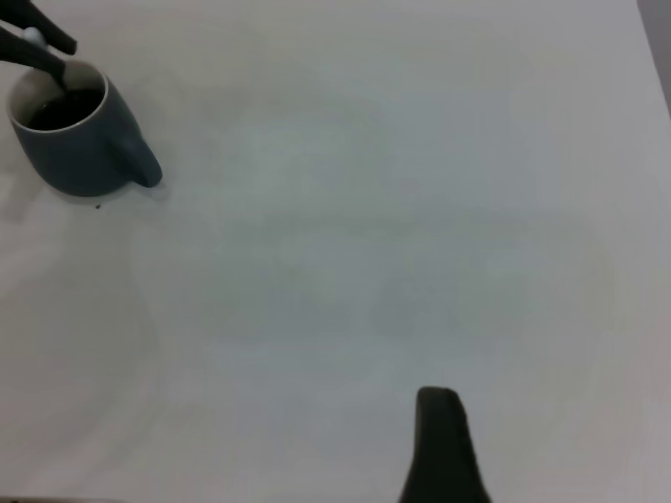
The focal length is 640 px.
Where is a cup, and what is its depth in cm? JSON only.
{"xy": [87, 157], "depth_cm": 51.5}
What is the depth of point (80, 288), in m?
0.511
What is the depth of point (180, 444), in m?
0.452
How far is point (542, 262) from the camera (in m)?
0.526
